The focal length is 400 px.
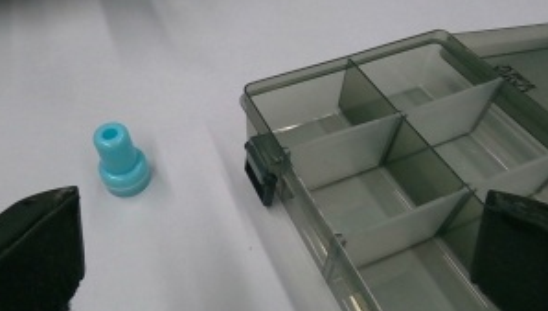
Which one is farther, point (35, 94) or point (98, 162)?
point (35, 94)

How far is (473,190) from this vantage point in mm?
176

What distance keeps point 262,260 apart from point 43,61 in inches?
8.94

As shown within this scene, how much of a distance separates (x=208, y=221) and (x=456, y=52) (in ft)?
0.569

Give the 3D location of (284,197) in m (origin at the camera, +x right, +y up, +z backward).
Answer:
(0.005, -0.022, -0.205)

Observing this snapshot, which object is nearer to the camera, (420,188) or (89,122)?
(420,188)

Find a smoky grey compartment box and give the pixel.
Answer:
[436, 188]

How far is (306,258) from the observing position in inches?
7.74

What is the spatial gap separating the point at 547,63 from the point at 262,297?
0.817 ft

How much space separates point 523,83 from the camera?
25.9cm

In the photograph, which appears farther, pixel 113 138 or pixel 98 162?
pixel 98 162

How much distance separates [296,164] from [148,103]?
0.122m

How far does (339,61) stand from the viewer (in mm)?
230

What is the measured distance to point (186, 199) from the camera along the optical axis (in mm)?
215

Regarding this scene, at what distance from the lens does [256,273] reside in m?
0.190

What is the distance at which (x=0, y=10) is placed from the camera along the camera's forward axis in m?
0.329

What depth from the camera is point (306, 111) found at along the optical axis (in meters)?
0.247

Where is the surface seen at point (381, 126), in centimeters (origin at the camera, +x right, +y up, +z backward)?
(5.2, 1.4, -20.3)
